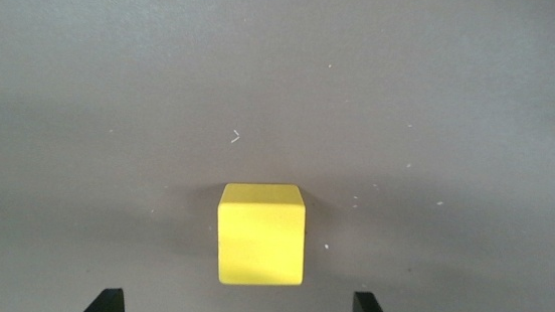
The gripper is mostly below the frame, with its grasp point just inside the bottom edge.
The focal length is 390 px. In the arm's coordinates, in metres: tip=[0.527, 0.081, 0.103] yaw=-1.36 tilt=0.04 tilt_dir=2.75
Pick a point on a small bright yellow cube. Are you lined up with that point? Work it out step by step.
Small bright yellow cube: pixel (261, 217)
Going straight down, the gripper lands at: (250, 248)
Error right in the picture ≈ 0.007 m
Error up in the picture ≈ 0.018 m
Picture right, in the arm's axes = (cos(yaw), sin(yaw)) = (cos(-1.36), sin(-1.36)) = (0.209, -0.978)
Picture up, in the arm's axes = (-sin(yaw), cos(yaw)) = (0.978, 0.209)
Move = error right × picture right + error up × picture up = 0.007 × (0.209, -0.978) + 0.018 × (0.978, 0.209) = (0.019, -0.003) m
New position = tip + move = (0.527, 0.081) + (0.019, -0.003) = (0.546, 0.078) m
Length of the move = √(0.019² + (-0.003)²) = 0.019 m
Lined up (within 0.02 m)? 0.019 < 0.02, so yes
